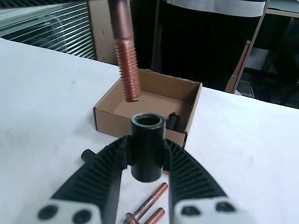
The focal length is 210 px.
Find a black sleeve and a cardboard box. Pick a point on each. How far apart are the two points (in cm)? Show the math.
Black sleeve: at (148, 140), depth ≈ 12.4 cm
Cardboard box: at (116, 119), depth ≈ 32.8 cm
Difference across the image ≈ 5.4 cm
Depth difference = 32.8 - 12.4 = 20.4 cm
Straight-line distance = sqrt(difference across the image^2 + depth difference^2) = sqrt(5.4^2 + 20.4^2) = 21.1 cm
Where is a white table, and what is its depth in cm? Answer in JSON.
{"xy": [42, 116], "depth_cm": 38.0}
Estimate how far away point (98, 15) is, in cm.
110.5
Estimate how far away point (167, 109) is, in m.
0.421
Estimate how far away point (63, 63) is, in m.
0.541
